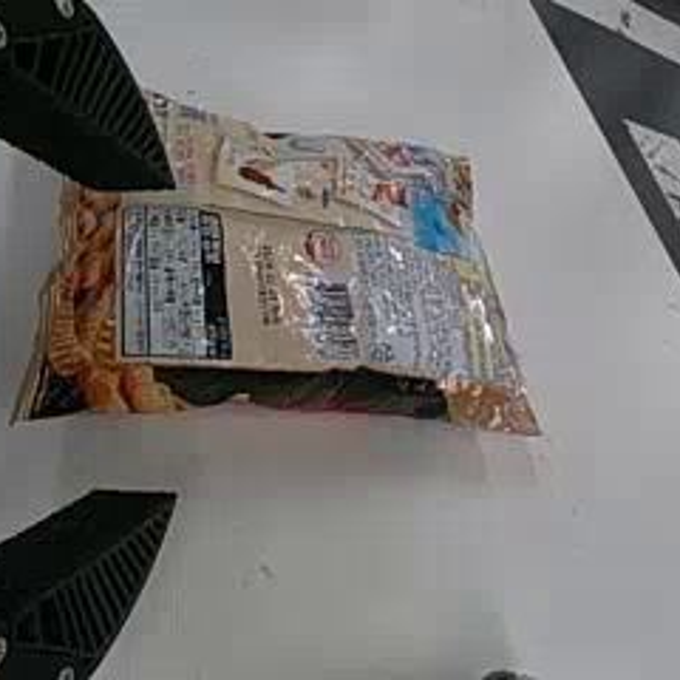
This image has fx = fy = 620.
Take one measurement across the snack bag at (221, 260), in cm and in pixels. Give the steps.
Real size ≈ 18.5 cm
Opposite edges: (64, 257), (489, 267)
Size in the image = √((489 - 64)² + (267 - 257)²) = 425 px
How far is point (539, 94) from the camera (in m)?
0.55
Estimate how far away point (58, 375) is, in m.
0.20
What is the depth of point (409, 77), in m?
0.46
